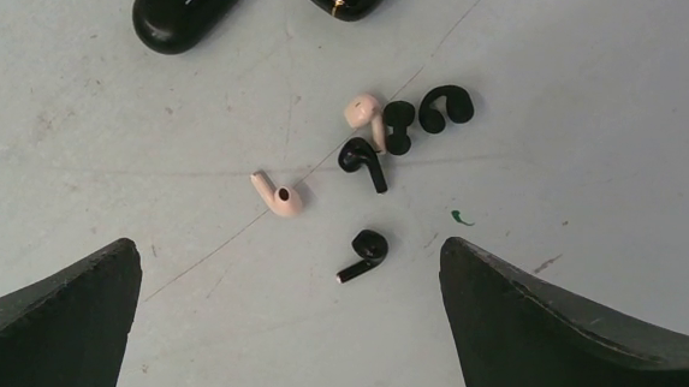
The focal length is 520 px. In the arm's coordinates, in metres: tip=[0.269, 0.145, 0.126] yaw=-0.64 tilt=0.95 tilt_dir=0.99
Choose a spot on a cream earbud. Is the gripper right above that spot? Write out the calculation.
Cream earbud: pixel (283, 201)
Where the gripper would land: (312, 236)
Gap right in the picture ~ -0.014 m
Gap up in the picture ~ 0.018 m
Picture right, in the arm's axes = (cos(yaw), sin(yaw)) = (cos(-0.64), sin(-0.64)) = (0.802, -0.597)
Picture up, in the arm's axes = (-sin(yaw), cos(yaw)) = (0.597, 0.802)
Move = gap right * picture right + gap up * picture up = -0.014 * (0.802, -0.597) + 0.018 * (0.597, 0.802) = (0.000, 0.023) m
New position = tip + move = (0.269, 0.145) + (0.000, 0.023) = (0.269, 0.168) m
Distance to move = sqrt(0.000**2 + 0.023**2) = 0.023 m
Lined up (within 0.02 m)? 0.023 >= 0.02, so no
